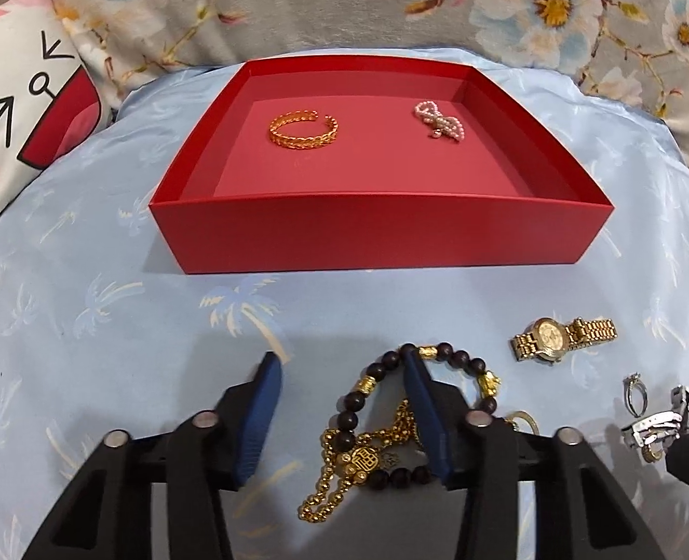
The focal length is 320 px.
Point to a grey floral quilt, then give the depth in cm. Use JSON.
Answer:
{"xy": [340, 0], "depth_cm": 29.5}

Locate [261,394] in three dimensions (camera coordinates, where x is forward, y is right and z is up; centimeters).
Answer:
(9.3, -2.6, -3.6)

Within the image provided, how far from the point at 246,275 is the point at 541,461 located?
0.15 metres

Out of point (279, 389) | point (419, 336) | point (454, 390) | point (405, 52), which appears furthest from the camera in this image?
point (405, 52)

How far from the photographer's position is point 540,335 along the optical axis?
0.426 ft

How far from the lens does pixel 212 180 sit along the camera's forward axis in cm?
19.3

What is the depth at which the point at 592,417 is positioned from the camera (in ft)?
0.35

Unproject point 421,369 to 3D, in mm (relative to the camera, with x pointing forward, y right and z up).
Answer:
(105, 27, -31)

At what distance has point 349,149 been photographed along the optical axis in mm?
231

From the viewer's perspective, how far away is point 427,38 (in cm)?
34.4

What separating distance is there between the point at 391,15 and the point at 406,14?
2.1cm

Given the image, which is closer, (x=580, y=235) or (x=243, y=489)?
(x=243, y=489)

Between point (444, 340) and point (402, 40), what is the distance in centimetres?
42.2

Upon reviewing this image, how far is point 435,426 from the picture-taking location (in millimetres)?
78

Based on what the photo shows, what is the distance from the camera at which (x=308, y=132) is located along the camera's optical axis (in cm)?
24.7

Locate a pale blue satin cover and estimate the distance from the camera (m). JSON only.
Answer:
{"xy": [81, 353], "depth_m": 0.121}

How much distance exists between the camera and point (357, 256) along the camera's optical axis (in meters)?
0.15

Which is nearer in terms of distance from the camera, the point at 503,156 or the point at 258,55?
the point at 503,156

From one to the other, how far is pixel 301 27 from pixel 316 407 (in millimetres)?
446
